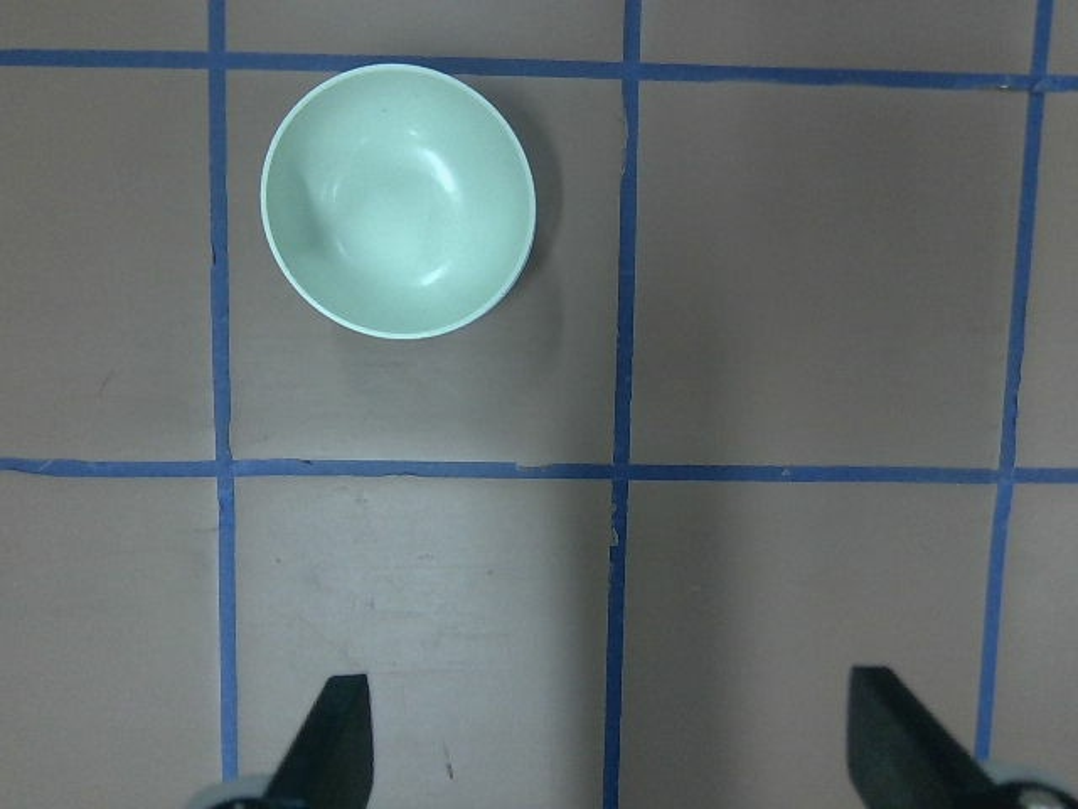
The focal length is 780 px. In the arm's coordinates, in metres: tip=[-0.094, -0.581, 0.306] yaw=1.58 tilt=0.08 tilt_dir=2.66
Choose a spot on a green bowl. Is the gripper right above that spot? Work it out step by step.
Green bowl: pixel (398, 189)
Spot straight below the gripper: (549, 476)
Offset right in the image ≈ -0.085 m
Offset up in the image ≈ 0.172 m
Image right, in the arm's axes = (cos(yaw), sin(yaw)) = (cos(1.58), sin(1.58)) = (-0.009, 1.000)
Image up, in the arm's axes = (-sin(yaw), cos(yaw)) = (-1.000, -0.009)
Move = offset right × image right + offset up × image up = -0.085 × (-0.009, 1.000) + 0.172 × (-1.000, -0.009) = (-0.171, -0.087) m
Target = tip + move = (-0.094, -0.581) + (-0.171, -0.087) = (-0.265, -0.668) m
Length of the move = √((-0.171)² + (-0.087)²) = 0.192 m
Lined up (within 0.02 m)? 0.192 ≥ 0.02, so no
